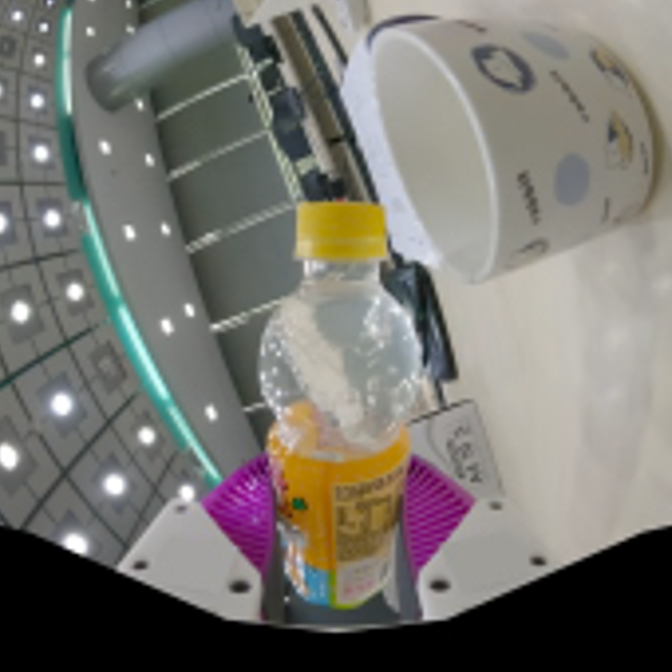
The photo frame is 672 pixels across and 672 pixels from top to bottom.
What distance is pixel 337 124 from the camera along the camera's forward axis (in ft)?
4.679

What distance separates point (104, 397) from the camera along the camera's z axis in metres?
2.405

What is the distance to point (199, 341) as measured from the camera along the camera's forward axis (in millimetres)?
4675

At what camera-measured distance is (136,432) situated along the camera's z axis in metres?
2.676

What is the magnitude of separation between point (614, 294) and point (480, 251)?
85 mm

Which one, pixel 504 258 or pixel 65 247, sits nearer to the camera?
pixel 504 258

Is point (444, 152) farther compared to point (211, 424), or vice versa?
point (211, 424)

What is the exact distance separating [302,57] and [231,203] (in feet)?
13.524

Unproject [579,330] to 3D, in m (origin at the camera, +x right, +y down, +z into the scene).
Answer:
(0.143, -0.002, 0.167)

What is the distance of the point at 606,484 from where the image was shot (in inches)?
6.26

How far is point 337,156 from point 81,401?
2477 mm

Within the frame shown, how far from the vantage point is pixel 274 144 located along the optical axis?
490.2 centimetres

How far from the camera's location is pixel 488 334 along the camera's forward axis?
33.4cm

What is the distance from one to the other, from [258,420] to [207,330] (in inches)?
67.21

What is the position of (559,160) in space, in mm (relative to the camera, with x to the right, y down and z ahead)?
(60, -46, 68)

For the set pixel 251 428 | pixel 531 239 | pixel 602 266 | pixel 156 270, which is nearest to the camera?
pixel 531 239

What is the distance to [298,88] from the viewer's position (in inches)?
53.07

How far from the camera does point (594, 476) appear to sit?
0.575 ft

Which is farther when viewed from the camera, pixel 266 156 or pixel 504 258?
pixel 266 156

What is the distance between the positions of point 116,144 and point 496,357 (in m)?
5.078

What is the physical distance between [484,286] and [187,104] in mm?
6655

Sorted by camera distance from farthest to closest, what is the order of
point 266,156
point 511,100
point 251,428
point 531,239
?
point 251,428
point 266,156
point 531,239
point 511,100

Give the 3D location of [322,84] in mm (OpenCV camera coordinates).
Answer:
(-67, -1196, 1333)
